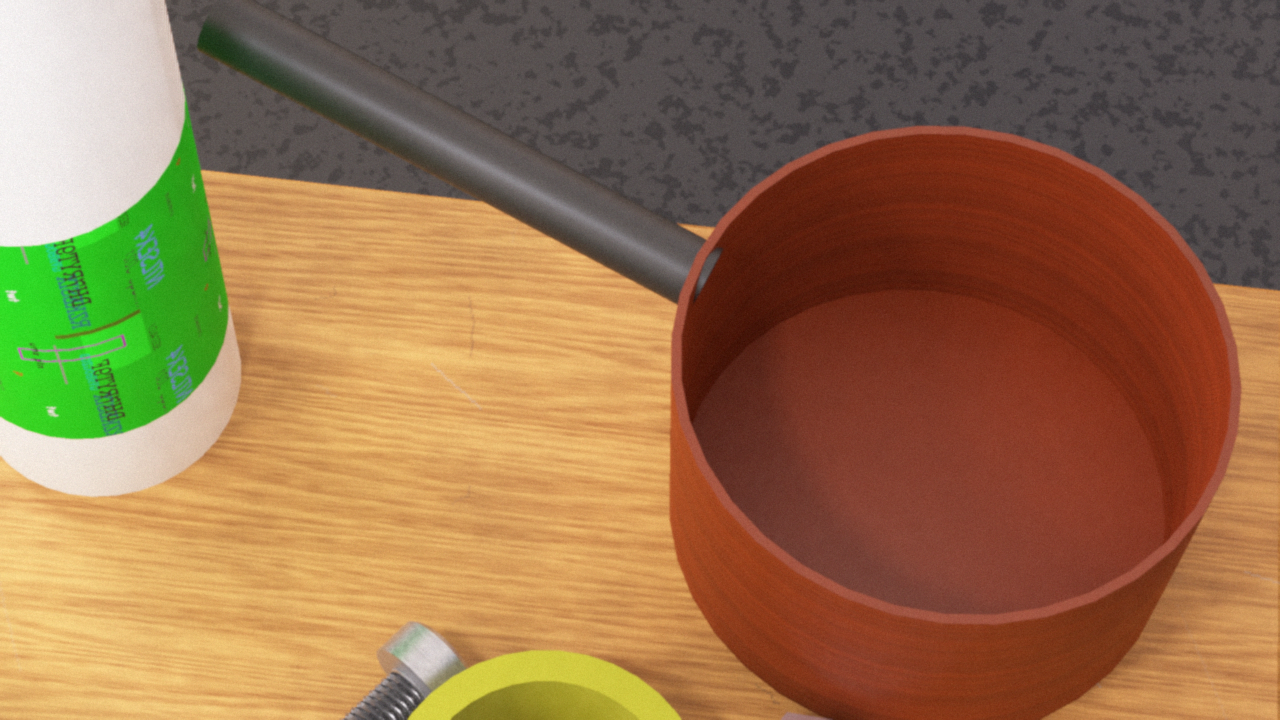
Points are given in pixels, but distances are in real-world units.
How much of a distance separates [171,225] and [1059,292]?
29.8 centimetres

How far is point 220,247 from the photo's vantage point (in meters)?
0.946

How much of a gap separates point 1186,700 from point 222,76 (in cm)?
112.3

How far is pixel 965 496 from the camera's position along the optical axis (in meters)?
0.901

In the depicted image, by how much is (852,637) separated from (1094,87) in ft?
3.681

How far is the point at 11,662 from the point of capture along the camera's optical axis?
2.851ft

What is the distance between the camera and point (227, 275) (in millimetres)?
940

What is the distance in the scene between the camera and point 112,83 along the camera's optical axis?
72.3cm

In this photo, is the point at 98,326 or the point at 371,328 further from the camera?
the point at 371,328

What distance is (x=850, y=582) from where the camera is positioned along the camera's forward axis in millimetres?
885

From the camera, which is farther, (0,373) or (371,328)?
(371,328)

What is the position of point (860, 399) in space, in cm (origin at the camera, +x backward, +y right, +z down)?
(-91.8, 7.3, 1.3)

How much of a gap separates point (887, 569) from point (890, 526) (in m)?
0.015

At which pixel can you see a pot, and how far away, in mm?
[882, 390], 919 mm

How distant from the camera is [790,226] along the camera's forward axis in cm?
88.1

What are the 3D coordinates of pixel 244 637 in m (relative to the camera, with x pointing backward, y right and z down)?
(-0.875, -0.125, 0.088)

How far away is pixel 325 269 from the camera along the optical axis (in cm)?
94.2

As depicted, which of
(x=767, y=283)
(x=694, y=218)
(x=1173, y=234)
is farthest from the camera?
(x=694, y=218)
